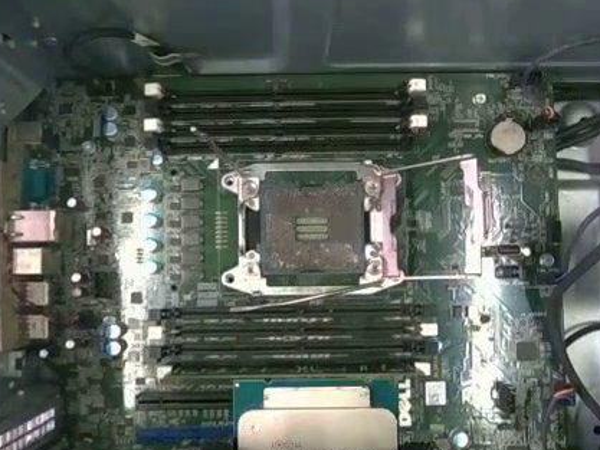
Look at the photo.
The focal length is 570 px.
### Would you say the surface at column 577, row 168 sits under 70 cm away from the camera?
yes

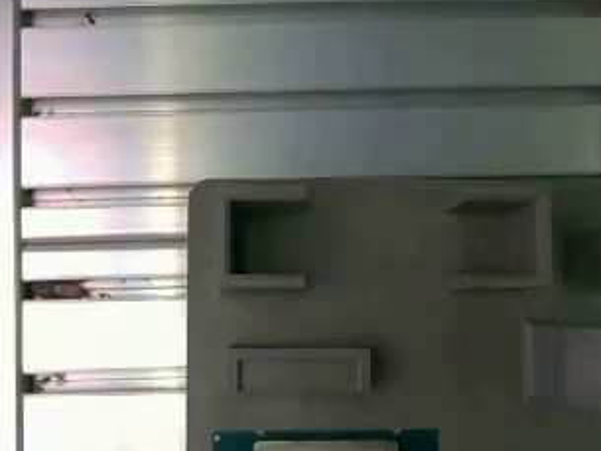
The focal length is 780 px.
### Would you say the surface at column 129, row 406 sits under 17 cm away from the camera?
no

